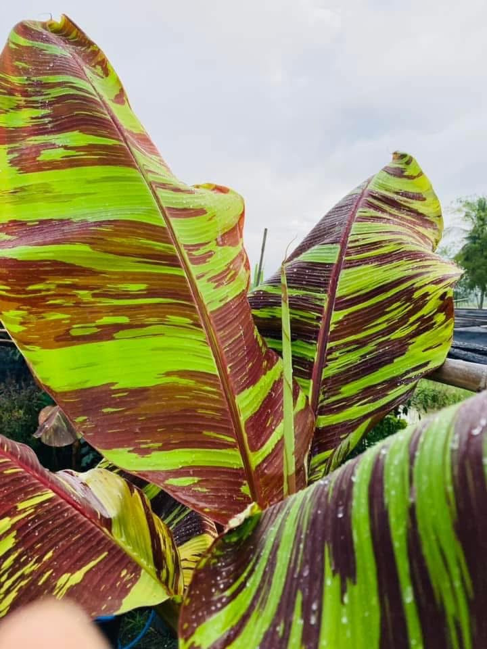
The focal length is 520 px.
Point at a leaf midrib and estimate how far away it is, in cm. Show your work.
Position in the image: (191, 289)
Edges: (49, 32), (259, 501)
Size in pixels = sqrt((259 - 49)^2 + (501 - 32)^2) = 514 px
Actual size: about 68.3 cm
Depth = focal length * actual size / size in pixels = 520 * 68.3 / 514 = 69.1 cm
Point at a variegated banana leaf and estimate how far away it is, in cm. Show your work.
Position in the image: (363, 305)
Edges: (314, 478), (404, 153)
Size in pixels = sqrt((404 - 314)^2 + (478 - 153)^2) = 337 px
Actual size: about 53.8 cm
Depth = focal length * actual size / size in pixels = 520 * 53.8 / 337 = 83.0 cm
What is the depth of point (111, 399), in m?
0.630
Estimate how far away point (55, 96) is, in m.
0.697
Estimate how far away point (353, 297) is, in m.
0.831
